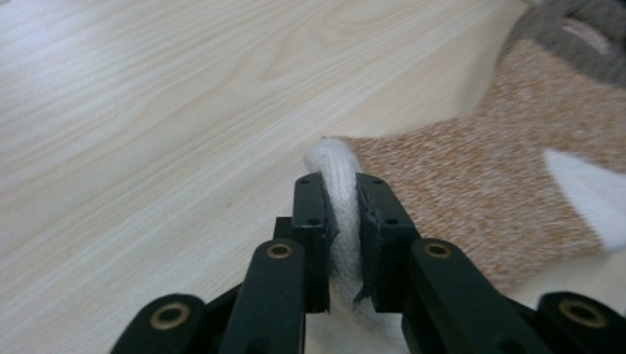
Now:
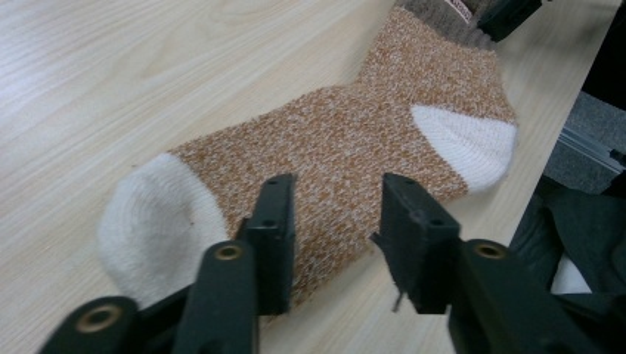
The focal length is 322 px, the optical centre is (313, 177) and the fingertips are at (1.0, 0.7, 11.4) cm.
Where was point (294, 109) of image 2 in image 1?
[431, 136]
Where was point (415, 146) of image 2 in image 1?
[549, 194]
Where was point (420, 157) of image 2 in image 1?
[554, 206]
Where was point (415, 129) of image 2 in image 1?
[548, 175]
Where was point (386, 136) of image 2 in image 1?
[521, 179]
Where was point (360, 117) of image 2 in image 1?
[497, 155]
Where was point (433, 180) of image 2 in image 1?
[567, 234]
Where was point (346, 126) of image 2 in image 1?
[483, 162]
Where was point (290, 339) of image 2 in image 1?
out of view
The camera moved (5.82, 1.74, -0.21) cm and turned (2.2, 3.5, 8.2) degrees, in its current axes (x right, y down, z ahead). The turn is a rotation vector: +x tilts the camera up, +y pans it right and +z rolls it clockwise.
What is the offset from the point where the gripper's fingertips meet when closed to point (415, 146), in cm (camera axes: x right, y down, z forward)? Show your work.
Match in image 1: (549, 194)
Lens distortion: small
Corrected for the turn = (549, 194) rotated by (-2.2, -3.5, -8.2) degrees = (521, 174)
Shift in x = 521 - 415 = 106 px
Pixels from centre = 521 - 313 = 208 px
Depth = (focal length * move right - pixels from centre * move ahead) / shift = (322 * 5.82 - 208 * (-0.21)) / 106 = (1874.04 - (-43.68)) / 106 = 1917.72 / 106 = 18.1 cm
Right of the camera = (x - centre x) * depth / focal length = (415 - 313) * 18.1 / 322 = 5.7 cm
Down from the camera = (y - centre y) * depth / focal length = (146 - 177) * 18.1 / 322 = -1.7 cm
From the fingertips = (right, down, depth) - fingertips = (5.7, -1.7, 18.1) - (1.0, 0.7, 11.4) = (4.7, -2.4, 6.7) cm
Between the fingers? no
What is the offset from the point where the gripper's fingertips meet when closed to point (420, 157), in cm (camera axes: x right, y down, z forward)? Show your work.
Match in image 1: (554, 206)
Lens distortion: small
Corrected for the turn = (554, 206) rotated by (-2.2, -3.5, -8.2) degrees = (528, 185)
Shift in x = 528 - 420 = 108 px
Pixels from centre = 528 - 313 = 215 px
Depth = (focal length * move right - pixels from centre * move ahead) / shift = (322 * 5.82 - 215 * (-0.21)) / 108 = (1874.04 - (-45.15)) / 108 = 1919.19 / 108 = 17.8 cm
Right of the camera = (x - centre x) * depth / focal length = (420 - 313) * 17.8 / 322 = 5.9 cm
Down from the camera = (y - centre y) * depth / focal length = (157 - 177) * 17.8 / 322 = -1.1 cm
From the fingertips = (right, down, depth) - fingertips = (5.9, -1.1, 17.8) - (1.0, 0.7, 11.4) = (4.9, -1.8, 6.4) cm
Between the fingers? no
